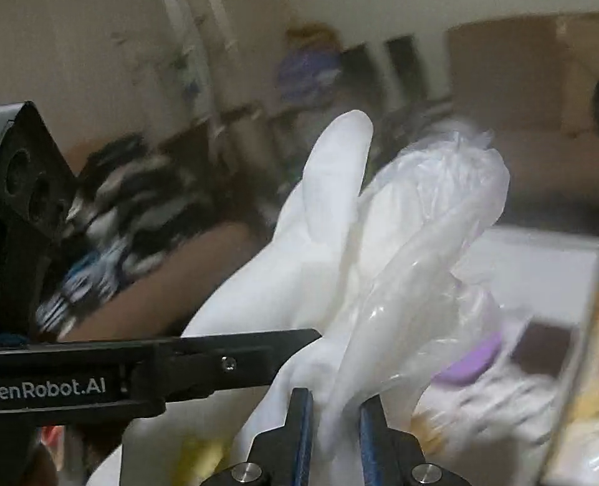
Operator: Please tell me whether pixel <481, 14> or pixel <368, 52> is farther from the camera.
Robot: Pixel <368, 52>.
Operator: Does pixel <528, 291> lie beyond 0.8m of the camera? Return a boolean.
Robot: False
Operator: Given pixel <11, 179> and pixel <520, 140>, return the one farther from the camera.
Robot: Pixel <520, 140>.
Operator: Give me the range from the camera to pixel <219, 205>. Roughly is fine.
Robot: Around 1.3m.
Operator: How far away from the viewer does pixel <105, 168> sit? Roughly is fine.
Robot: Around 1.2m.
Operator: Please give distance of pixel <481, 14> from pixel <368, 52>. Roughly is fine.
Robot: Around 0.7m.
